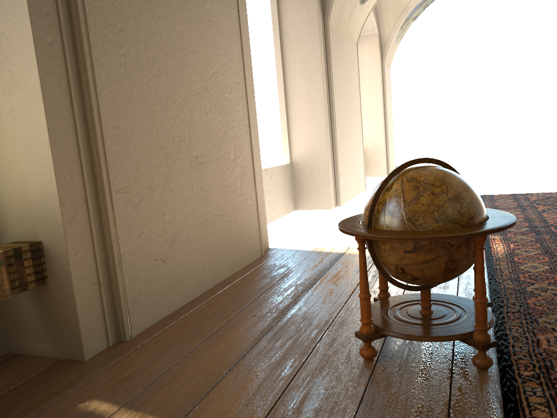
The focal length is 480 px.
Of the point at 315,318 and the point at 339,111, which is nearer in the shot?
the point at 315,318

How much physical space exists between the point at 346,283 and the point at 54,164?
129 inches

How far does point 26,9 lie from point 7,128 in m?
0.93

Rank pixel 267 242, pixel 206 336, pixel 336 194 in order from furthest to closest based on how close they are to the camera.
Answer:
pixel 336 194 → pixel 267 242 → pixel 206 336

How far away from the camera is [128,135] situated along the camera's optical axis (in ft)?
14.6

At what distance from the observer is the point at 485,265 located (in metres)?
5.71

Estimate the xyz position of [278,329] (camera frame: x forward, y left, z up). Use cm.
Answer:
(432, 0, -99)

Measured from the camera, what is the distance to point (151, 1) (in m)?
4.83

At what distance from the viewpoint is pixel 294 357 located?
3.74m

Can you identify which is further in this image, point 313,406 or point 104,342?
point 104,342

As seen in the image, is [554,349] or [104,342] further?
[104,342]

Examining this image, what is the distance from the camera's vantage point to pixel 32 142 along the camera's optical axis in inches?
150

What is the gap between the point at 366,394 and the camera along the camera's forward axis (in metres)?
3.11

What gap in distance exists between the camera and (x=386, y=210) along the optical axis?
3389mm

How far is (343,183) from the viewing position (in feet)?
39.1

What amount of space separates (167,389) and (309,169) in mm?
8312

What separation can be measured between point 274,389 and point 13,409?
5.92 ft

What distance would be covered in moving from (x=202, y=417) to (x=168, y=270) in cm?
220

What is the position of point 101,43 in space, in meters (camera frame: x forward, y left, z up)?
(4.16, 1.52, 1.51)

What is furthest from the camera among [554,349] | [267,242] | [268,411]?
[267,242]

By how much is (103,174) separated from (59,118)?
569mm

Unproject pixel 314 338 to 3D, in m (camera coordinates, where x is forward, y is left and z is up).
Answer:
(4.06, -0.30, -1.01)

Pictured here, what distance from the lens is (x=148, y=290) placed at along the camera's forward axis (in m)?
4.67
